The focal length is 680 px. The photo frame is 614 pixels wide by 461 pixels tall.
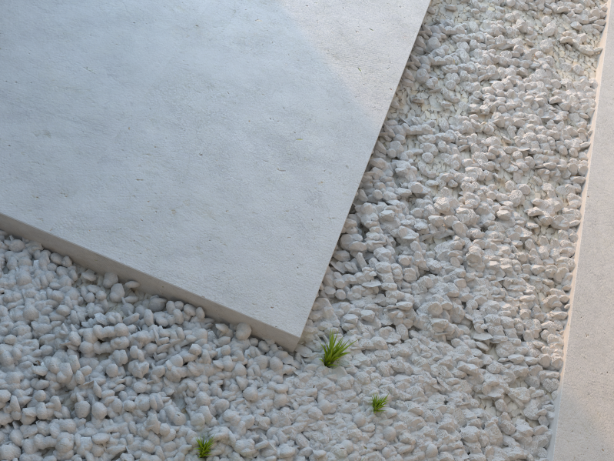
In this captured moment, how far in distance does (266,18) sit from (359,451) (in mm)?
1649

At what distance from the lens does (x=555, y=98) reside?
2900 mm

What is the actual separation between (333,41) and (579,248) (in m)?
1.21

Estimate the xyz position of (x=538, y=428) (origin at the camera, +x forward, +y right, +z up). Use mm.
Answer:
(2020, 703, -600)

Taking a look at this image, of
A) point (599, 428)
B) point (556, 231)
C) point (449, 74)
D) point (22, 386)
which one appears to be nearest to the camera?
point (22, 386)

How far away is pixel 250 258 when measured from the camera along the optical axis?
6.68 ft

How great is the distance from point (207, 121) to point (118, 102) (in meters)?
0.29

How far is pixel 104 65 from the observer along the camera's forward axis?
7.63 feet

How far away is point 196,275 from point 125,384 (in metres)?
0.36

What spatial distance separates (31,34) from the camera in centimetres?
233

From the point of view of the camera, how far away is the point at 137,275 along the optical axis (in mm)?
1956

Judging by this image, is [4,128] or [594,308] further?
[594,308]

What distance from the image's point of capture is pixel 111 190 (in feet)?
6.76

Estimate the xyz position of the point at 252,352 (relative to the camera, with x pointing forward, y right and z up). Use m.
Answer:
(1.95, -0.16, -0.35)

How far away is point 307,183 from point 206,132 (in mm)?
372

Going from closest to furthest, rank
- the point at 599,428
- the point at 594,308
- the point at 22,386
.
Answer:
the point at 22,386, the point at 599,428, the point at 594,308

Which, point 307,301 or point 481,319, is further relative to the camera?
point 481,319

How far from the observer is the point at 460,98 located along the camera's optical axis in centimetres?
282

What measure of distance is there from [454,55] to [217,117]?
1.17 metres

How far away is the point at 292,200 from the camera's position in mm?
2192

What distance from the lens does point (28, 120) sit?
2.13 metres

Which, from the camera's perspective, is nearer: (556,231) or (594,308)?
(594,308)

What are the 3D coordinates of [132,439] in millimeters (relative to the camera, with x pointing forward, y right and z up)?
(1738, -454, -543)
